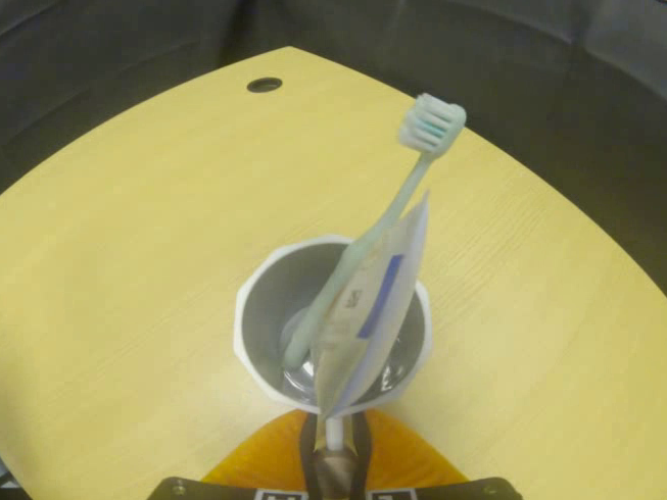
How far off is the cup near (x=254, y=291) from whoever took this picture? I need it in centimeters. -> From the viewpoint of this photo, the cup near (x=254, y=291) is 13.0cm away.
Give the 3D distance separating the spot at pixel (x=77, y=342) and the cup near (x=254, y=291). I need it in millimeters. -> The straight-line distance between the spot at pixel (x=77, y=342) and the cup near (x=254, y=291) is 227mm.
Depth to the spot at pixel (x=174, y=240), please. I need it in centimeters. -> The range from the camera to the spot at pixel (x=174, y=240) is 27.6cm.
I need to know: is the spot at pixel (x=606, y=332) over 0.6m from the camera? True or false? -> False.
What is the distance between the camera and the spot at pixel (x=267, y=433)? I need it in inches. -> From the lens, the spot at pixel (x=267, y=433) is about 4.2in away.
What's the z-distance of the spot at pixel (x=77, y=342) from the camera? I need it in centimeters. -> The distance from the camera to the spot at pixel (x=77, y=342) is 21.6cm.
